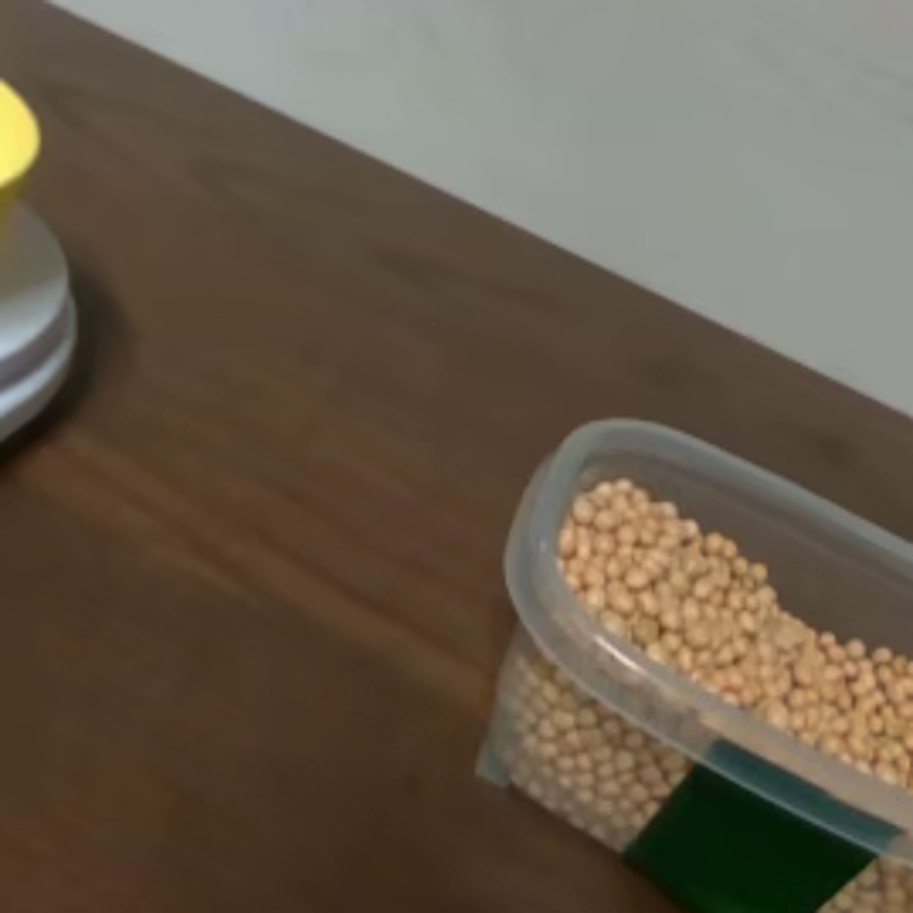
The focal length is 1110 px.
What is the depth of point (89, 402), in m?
0.370
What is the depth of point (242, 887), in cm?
25.1
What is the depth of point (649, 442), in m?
0.330
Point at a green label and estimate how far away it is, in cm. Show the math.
Position in the image: (728, 850)
Edges: (682, 781), (827, 899)
Apparent size = √((827 - 682)² + (899 - 781)²) = 187 px
Actual size ≈ 4.5 cm
Depth = focal length × actual size / apparent size = 1110 × 4.5 / 187 = 26.7 cm
